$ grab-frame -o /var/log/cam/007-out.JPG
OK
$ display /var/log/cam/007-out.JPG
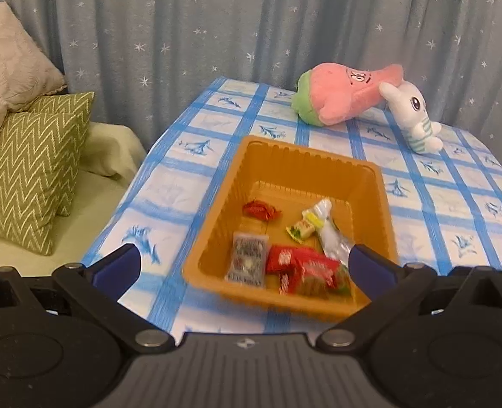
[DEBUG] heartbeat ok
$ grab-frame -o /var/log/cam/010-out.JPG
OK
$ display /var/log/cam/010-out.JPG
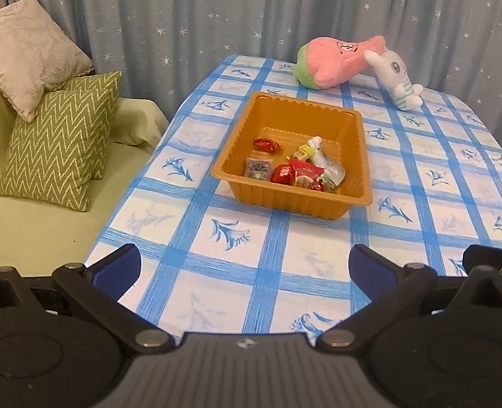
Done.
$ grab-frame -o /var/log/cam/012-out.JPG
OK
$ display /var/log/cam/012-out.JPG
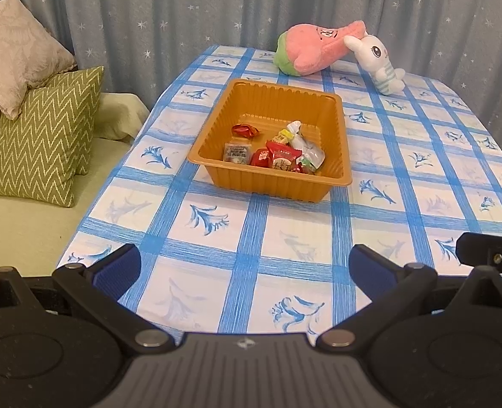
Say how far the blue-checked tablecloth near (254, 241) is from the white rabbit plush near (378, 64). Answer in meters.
Somewhere around 0.563 metres.
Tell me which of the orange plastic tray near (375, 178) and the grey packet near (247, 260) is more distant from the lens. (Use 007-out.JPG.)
The orange plastic tray.
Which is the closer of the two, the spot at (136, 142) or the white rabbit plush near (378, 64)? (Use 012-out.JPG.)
The nearer one is the spot at (136, 142).
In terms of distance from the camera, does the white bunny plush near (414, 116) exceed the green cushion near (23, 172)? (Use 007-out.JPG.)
no
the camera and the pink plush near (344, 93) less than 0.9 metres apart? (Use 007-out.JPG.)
yes
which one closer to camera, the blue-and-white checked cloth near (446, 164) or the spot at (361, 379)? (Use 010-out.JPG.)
The spot at (361, 379).
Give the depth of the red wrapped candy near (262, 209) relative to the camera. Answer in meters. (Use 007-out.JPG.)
About 0.429 metres.
